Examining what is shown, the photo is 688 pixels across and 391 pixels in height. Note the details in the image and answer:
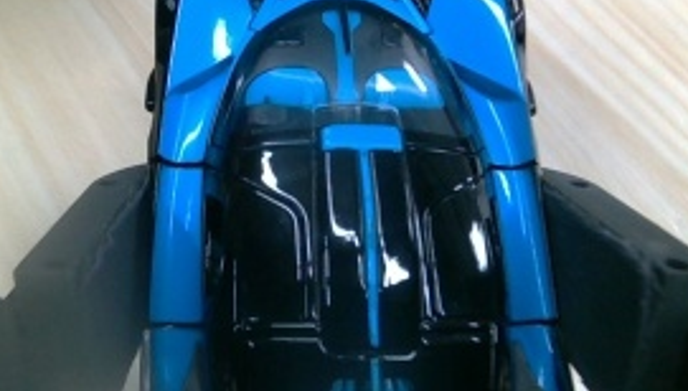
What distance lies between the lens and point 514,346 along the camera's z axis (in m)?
0.078

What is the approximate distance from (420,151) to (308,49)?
0.92 inches

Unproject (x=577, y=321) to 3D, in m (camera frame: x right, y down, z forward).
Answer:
(0.031, 0.017, 0.079)

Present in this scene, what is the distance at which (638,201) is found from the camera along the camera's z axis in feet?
0.507

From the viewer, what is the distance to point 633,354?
0.070m

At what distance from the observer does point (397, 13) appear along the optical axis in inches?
3.41

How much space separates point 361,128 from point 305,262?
0.81 inches

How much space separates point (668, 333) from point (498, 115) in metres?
0.035

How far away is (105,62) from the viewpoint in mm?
160

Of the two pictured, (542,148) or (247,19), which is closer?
(247,19)

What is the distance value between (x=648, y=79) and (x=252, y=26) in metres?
0.131

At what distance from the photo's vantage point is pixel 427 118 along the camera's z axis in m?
0.083

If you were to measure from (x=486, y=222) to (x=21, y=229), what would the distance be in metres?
0.125

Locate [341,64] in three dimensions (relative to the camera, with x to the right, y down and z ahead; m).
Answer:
(-0.001, -0.020, 0.084)

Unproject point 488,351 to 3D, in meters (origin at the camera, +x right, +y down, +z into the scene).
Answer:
(0.019, 0.021, 0.077)

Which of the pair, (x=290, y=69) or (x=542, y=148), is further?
(x=542, y=148)

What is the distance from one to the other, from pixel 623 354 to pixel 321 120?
4.8cm

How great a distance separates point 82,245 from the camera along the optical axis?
65 millimetres

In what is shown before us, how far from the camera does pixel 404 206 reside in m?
0.077

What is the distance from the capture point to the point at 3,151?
15.0cm

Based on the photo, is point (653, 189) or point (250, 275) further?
point (653, 189)
